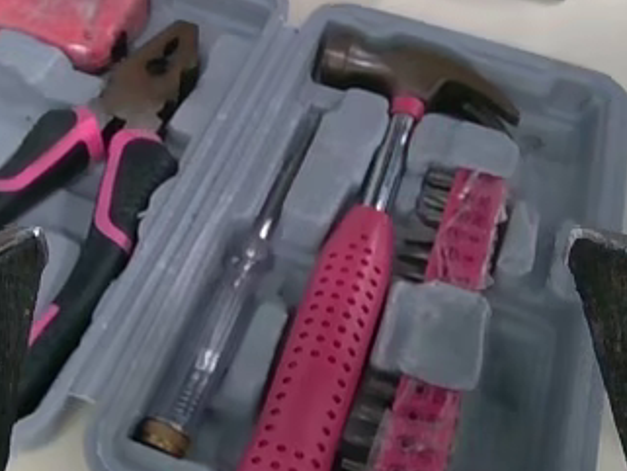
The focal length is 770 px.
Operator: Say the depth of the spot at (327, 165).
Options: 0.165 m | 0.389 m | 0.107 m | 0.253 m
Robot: 0.253 m
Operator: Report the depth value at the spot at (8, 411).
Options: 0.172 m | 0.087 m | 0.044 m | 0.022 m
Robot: 0.087 m
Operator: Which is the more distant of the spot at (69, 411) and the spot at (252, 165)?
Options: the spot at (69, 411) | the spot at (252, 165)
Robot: the spot at (252, 165)
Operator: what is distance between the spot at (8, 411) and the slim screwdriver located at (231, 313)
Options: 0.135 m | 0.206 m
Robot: 0.135 m
